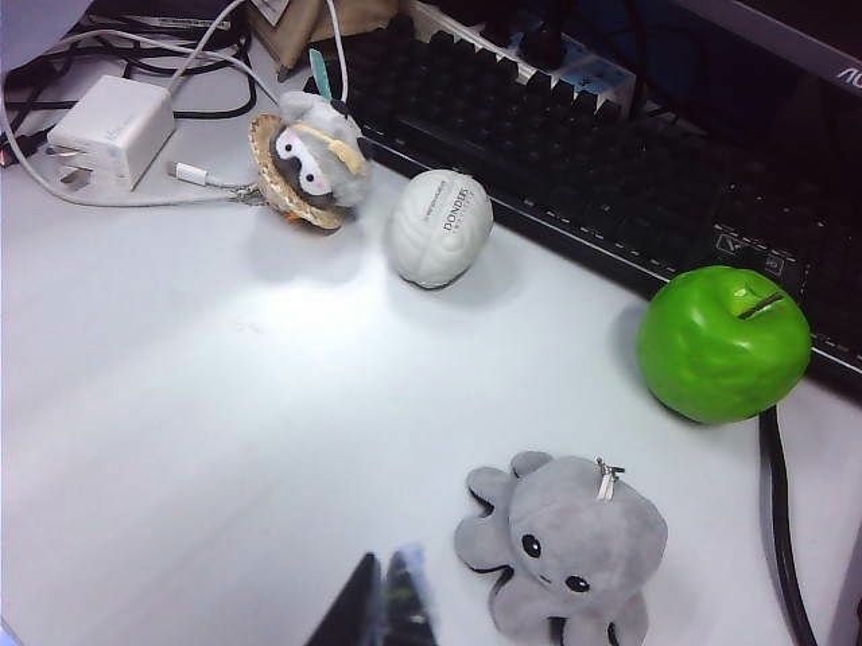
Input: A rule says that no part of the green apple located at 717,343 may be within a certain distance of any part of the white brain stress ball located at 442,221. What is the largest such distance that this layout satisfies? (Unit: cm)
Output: 9.6 cm.
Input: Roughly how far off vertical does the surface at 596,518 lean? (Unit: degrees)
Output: 64 degrees.
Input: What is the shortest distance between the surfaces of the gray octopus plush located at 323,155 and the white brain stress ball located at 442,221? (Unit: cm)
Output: 2.1 cm.
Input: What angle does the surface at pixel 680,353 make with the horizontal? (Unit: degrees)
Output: 78 degrees.
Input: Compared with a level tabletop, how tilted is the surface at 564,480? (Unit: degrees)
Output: 38 degrees.
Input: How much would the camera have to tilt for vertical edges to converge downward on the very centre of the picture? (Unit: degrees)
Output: 41 degrees.
